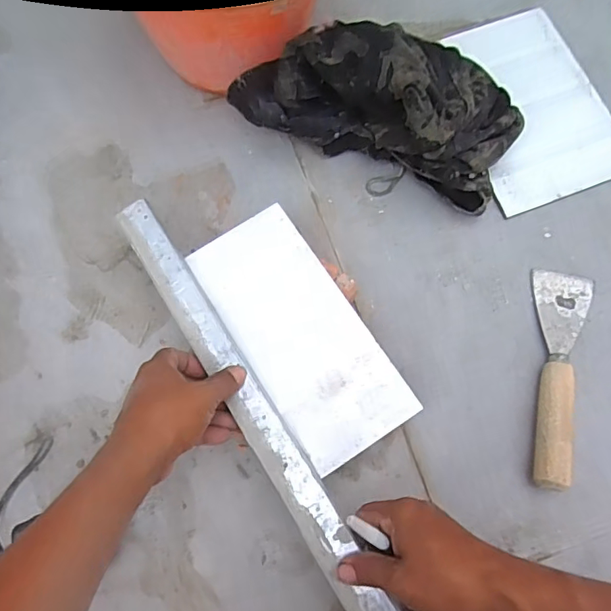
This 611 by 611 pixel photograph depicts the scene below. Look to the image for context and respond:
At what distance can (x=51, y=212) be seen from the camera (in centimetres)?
57.8

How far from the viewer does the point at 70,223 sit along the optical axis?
1.885ft

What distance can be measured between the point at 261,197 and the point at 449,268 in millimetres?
227

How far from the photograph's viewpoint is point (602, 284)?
1.795ft

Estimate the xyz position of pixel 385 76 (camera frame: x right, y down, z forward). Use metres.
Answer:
(0.077, -0.219, 0.483)

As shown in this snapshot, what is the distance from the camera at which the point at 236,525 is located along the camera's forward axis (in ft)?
1.601

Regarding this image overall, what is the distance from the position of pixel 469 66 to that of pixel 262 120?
9.14 inches

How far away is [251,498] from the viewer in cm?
49.4

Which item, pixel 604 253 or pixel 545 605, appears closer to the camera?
pixel 545 605

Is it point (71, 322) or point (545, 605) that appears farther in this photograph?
point (71, 322)

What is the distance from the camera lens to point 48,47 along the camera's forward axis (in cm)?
62.6

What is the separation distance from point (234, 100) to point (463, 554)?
487 mm

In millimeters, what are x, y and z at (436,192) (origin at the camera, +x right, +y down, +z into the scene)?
(149, -129, 574)

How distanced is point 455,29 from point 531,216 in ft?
0.872

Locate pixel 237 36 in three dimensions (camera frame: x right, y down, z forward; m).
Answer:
(-0.068, -0.268, 0.503)

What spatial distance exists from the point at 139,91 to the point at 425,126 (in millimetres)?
352

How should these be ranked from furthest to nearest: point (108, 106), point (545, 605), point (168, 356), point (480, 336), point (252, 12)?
point (108, 106) > point (480, 336) > point (252, 12) > point (168, 356) > point (545, 605)

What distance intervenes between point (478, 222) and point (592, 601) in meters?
0.383

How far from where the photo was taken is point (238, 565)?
18.80 inches

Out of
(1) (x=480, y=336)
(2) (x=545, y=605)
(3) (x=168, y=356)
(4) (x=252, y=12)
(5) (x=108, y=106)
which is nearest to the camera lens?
(2) (x=545, y=605)

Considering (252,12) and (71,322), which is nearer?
(252,12)

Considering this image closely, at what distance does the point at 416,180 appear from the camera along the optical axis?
0.578 m

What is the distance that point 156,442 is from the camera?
0.343 m
